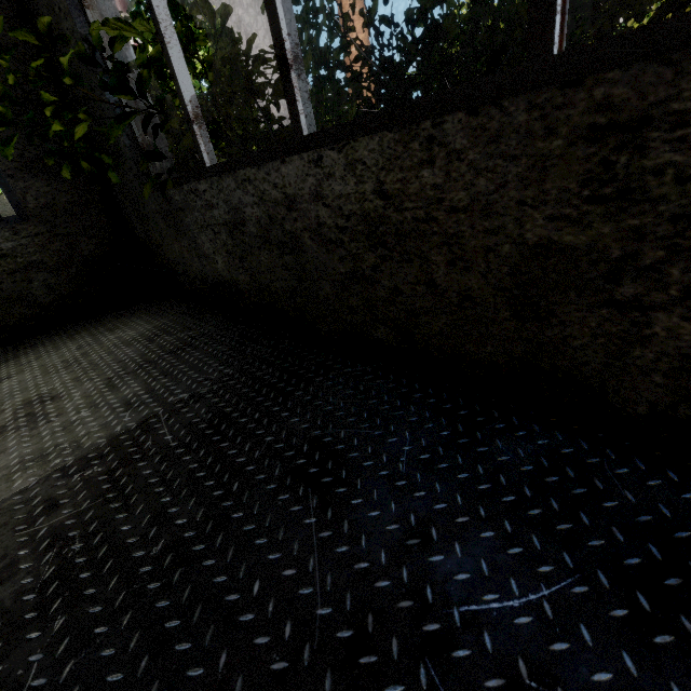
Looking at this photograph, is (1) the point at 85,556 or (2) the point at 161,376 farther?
(2) the point at 161,376

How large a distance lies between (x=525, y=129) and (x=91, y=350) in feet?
9.55

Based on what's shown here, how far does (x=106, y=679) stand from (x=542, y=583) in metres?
0.95

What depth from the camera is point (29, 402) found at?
1968mm

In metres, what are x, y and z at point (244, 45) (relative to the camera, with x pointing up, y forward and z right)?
(60.87, 70.19, -20.51)

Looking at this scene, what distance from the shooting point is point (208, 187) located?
2.00 m

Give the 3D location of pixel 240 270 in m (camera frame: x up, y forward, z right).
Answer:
(0.48, 2.20, -0.67)

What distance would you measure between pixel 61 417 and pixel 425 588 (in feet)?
6.24

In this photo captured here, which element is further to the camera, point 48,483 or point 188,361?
point 188,361

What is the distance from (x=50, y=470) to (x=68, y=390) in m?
0.79

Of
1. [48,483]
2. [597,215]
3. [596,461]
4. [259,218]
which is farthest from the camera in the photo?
[259,218]

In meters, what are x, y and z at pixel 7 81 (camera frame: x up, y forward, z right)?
(1.48, 1.93, -1.89)

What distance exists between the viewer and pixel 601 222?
0.81m

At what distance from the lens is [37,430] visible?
5.51ft

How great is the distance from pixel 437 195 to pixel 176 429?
1.36 meters

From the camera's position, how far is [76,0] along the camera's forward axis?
2.21 metres

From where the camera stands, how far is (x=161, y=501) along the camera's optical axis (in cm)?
114

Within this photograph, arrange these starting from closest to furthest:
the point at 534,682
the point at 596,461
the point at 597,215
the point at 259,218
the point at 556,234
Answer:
1. the point at 534,682
2. the point at 597,215
3. the point at 556,234
4. the point at 596,461
5. the point at 259,218

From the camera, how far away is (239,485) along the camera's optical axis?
113 cm

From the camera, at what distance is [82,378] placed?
2.12 metres

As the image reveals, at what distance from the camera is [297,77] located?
4.40 ft

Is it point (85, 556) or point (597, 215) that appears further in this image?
point (85, 556)

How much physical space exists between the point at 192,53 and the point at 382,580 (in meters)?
2.76
